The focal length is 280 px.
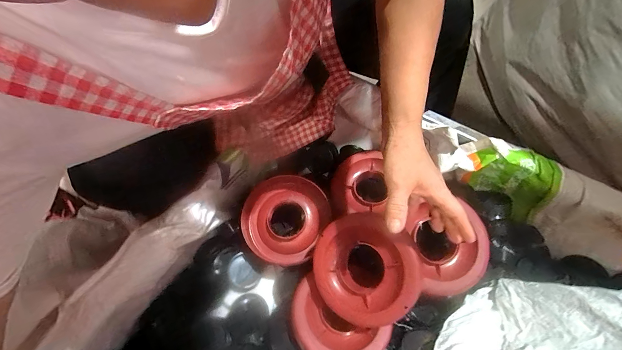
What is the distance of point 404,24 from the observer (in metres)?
0.308

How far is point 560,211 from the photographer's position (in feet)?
1.614

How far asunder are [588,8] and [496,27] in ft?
1.047

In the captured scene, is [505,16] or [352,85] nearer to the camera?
[352,85]

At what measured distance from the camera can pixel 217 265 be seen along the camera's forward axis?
21.04 inches

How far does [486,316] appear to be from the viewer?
1.361 feet

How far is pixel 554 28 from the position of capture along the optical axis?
0.540 metres

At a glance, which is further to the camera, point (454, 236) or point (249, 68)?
point (454, 236)

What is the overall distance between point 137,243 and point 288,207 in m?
0.284

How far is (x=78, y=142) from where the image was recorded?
0.686 ft

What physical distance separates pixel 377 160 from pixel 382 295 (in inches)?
9.97

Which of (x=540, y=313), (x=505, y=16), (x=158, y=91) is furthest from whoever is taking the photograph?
(x=505, y=16)

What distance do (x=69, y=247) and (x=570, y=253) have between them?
31.96 inches

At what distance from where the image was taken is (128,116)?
0.744 feet

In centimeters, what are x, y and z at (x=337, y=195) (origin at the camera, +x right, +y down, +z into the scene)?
(5.2, 4.0, 54.0)

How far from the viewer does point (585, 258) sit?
48.0cm

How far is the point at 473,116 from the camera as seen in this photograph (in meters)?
0.906

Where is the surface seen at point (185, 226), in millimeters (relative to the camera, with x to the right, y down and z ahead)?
(-180, 73, 396)

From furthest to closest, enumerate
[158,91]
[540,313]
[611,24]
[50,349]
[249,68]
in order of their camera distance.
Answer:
[611,24]
[540,313]
[50,349]
[249,68]
[158,91]

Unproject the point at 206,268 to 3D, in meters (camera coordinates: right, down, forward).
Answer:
(-0.199, 0.179, 0.528)

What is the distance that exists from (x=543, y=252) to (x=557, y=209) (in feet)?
0.272

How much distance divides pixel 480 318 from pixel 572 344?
3.95 inches
